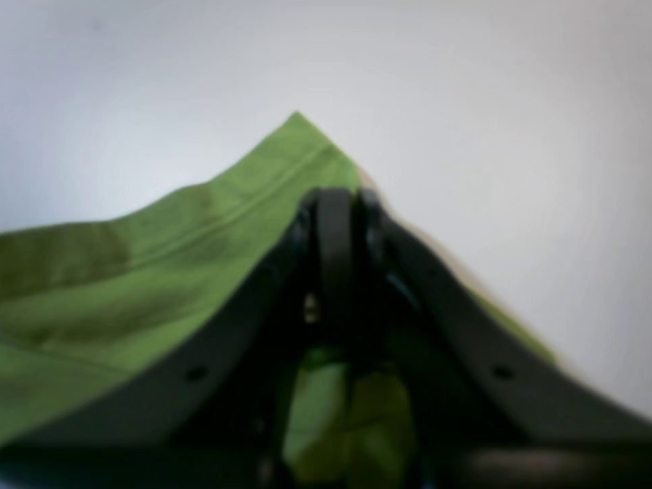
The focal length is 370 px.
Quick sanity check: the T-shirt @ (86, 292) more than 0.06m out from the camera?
yes
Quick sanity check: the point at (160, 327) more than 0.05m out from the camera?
yes
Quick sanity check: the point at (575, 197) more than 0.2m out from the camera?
no
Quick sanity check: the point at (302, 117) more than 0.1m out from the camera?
yes
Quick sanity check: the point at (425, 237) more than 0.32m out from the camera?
no
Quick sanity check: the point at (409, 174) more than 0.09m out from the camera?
yes
